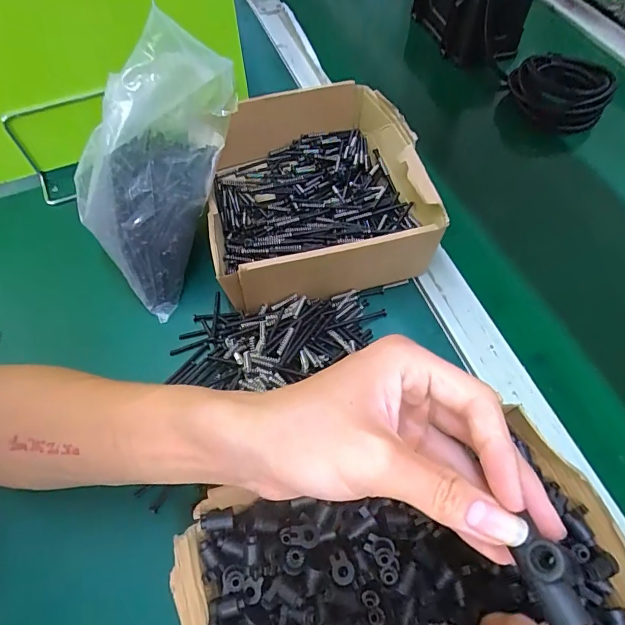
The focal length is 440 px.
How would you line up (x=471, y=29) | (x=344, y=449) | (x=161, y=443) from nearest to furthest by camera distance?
(x=344, y=449) < (x=161, y=443) < (x=471, y=29)

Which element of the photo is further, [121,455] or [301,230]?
[301,230]

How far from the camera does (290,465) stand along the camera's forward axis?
0.577 feet

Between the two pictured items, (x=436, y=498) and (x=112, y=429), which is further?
(x=112, y=429)

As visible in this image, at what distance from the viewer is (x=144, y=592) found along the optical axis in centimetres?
32.4

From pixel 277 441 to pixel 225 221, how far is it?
11.34 inches

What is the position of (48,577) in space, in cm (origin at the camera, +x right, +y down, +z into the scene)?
(-18.8, 18.9, 31.2)

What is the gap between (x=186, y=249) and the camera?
0.386 m

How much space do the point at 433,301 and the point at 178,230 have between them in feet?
0.767

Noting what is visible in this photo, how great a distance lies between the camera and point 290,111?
45.3 centimetres

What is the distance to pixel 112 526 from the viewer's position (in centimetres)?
32.3

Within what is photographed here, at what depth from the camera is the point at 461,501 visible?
0.560ft

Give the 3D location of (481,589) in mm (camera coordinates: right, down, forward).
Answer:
(101, 166, 262)

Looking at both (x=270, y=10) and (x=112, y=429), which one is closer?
(x=112, y=429)

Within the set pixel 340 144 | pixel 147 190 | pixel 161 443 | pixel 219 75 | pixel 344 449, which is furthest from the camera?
pixel 340 144

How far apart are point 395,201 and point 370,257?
0.093m

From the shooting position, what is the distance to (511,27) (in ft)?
1.810

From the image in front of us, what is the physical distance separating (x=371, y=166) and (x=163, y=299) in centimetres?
24.9

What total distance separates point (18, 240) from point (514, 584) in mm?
626

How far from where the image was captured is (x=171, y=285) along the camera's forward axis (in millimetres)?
389

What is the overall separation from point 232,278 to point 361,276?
0.112 meters

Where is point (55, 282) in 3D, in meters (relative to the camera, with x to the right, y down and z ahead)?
(-0.350, -0.041, 0.595)

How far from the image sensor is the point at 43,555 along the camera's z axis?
1.023ft
